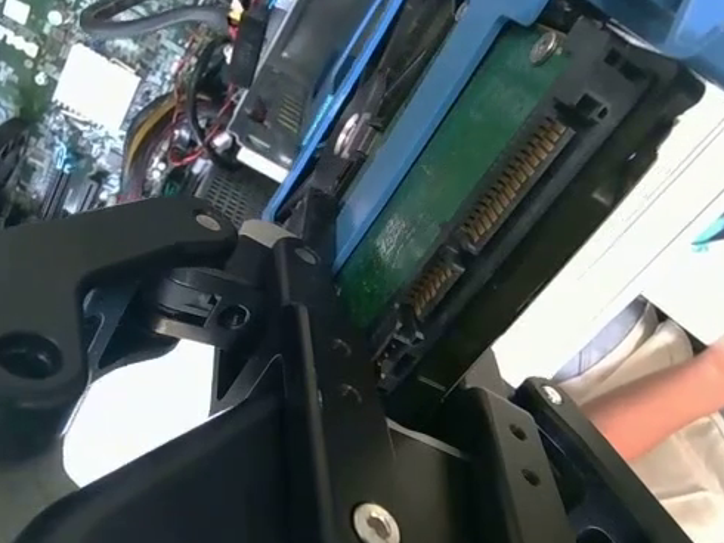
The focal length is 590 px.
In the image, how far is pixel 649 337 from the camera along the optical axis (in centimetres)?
71.5

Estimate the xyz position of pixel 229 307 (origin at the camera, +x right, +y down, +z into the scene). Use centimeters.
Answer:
(-2.4, 0.7, 10.7)

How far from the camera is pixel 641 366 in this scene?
0.731m

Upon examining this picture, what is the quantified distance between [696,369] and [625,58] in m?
0.695

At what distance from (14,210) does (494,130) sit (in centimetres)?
42.8

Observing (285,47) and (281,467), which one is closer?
(281,467)

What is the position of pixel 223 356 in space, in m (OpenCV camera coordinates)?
(-0.026, 0.016, 0.110)

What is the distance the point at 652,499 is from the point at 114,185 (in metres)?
0.397

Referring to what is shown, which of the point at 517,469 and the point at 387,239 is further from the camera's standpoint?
the point at 387,239

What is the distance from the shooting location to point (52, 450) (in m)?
0.068

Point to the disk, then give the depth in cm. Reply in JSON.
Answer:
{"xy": [460, 195], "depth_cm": 10.2}

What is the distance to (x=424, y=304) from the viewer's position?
0.349 feet

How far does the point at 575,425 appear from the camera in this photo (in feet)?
0.374

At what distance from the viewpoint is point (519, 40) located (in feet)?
0.340

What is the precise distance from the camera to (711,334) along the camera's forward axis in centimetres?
67.0

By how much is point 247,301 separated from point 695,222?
465mm

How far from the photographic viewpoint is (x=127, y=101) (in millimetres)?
376

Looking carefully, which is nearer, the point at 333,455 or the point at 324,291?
the point at 333,455
